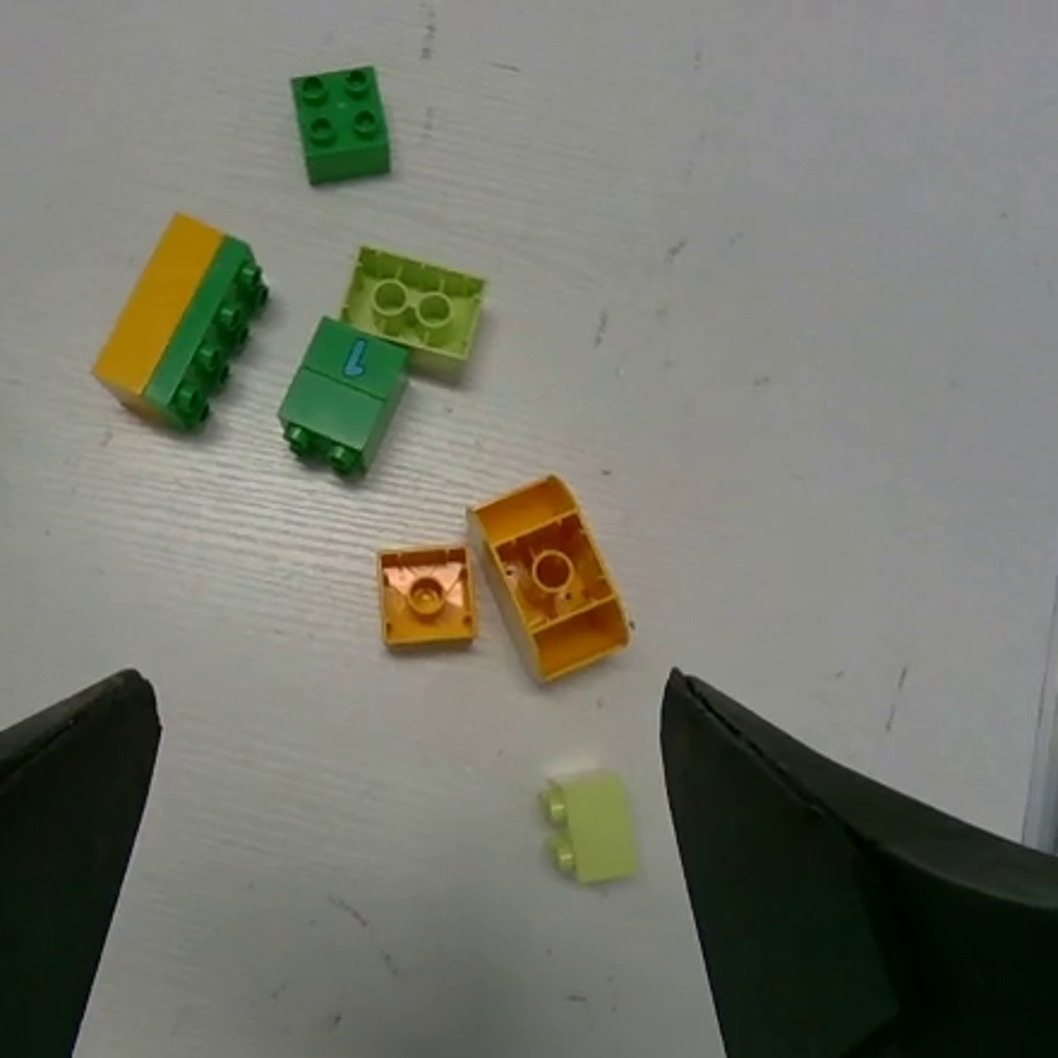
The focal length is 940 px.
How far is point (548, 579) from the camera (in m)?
0.326
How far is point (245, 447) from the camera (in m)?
0.343
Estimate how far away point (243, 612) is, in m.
0.336
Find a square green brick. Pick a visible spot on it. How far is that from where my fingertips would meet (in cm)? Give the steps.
Where the fingertips would meet: at (407, 695), depth ≈ 14.9 cm
Square green brick: at (341, 121), depth ≈ 34.0 cm
Forward = object depth - fingertip depth = 34.0 - 14.9 = 19.1 cm
Right of the fingertips ≈ -3.2 cm
Down from the fingertips ≈ -18.8 cm
Total distance = √(forward² + right² + down²) = √(19.1² + (-3.2)² + (-18.8)²) = 27.0 cm
